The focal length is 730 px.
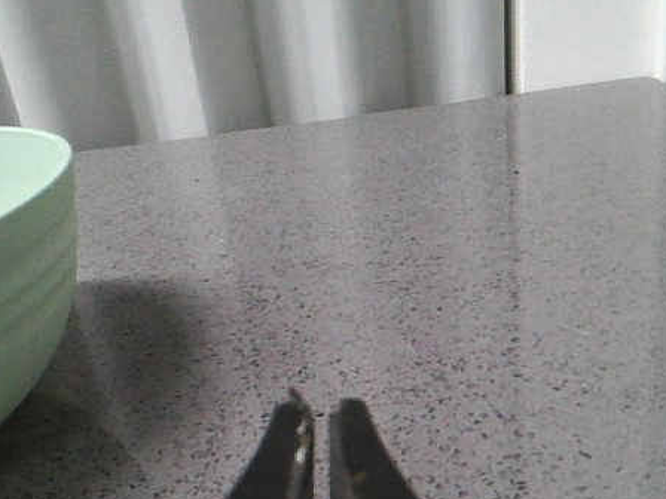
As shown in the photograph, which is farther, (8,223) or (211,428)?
(211,428)

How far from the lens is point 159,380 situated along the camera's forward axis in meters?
0.29

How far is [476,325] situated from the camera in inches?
12.08

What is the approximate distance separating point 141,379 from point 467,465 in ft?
0.46

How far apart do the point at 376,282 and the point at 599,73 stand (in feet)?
1.29

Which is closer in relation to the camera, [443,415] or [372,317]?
[443,415]

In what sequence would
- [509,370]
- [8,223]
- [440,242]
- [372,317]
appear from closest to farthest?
[8,223] < [509,370] < [372,317] < [440,242]

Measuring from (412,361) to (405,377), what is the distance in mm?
12

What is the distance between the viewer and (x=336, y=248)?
395mm

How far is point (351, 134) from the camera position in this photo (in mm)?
601

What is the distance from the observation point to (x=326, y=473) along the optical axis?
8.9 centimetres

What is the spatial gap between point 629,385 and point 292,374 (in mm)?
124

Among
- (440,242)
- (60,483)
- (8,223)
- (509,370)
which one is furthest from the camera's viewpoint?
(440,242)

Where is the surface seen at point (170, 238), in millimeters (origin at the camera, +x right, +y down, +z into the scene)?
(-99, -7, 439)

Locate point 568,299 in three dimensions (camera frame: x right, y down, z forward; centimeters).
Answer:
(10.2, 2.2, 31.9)

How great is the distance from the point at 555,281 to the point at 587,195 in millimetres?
108

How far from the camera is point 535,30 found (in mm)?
627

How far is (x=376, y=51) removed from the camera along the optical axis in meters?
0.64

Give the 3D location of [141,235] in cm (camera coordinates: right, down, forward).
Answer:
(-11.9, -0.9, 44.9)

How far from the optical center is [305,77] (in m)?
0.66

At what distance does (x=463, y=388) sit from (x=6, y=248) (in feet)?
0.53

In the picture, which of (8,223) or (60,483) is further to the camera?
(60,483)

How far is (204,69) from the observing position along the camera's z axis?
0.64 meters
